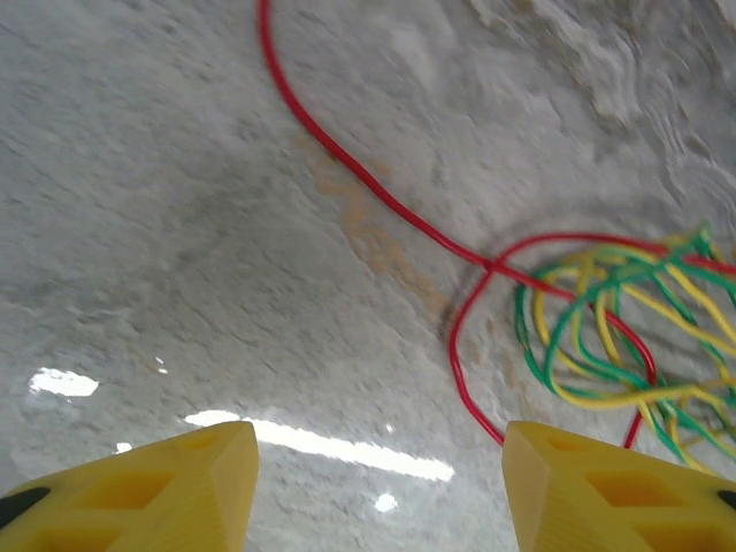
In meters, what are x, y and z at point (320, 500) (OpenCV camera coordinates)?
(-0.016, 0.068, 0.136)

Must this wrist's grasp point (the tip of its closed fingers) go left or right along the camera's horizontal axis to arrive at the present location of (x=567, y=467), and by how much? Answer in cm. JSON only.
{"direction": "right", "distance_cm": 2.9}

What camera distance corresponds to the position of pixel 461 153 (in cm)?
12.9

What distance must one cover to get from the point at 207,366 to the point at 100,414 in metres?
0.028

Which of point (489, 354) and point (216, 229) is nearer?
point (216, 229)

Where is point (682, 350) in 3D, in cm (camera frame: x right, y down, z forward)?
(11.6, 2.8, 16.8)

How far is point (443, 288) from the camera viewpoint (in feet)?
0.443

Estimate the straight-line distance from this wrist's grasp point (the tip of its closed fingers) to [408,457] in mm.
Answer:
55

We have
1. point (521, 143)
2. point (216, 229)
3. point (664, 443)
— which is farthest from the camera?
point (664, 443)

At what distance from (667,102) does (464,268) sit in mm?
89

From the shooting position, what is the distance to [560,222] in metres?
0.143

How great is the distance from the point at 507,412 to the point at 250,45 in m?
0.132

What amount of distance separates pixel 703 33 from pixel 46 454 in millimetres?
229

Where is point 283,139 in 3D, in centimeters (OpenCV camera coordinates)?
(-2.3, -3.5, 11.5)

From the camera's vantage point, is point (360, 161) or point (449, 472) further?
point (449, 472)

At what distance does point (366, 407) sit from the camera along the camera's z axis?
0.442 feet

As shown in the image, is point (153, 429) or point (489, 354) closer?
point (153, 429)

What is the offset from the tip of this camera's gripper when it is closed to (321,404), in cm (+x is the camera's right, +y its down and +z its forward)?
(-1.6, 0.2, 3.7)

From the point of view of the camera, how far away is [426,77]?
12.2 centimetres

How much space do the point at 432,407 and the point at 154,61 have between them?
120 millimetres

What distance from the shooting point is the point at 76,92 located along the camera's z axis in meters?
0.100

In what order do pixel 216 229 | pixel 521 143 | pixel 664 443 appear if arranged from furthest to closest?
1. pixel 664 443
2. pixel 521 143
3. pixel 216 229

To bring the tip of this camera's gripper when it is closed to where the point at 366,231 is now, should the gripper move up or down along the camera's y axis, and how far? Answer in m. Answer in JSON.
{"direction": "up", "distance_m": 0.047}

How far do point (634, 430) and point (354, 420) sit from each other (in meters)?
0.109

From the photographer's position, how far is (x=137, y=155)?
0.106 metres

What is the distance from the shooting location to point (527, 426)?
8.5 centimetres

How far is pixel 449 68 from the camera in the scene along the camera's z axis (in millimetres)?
124
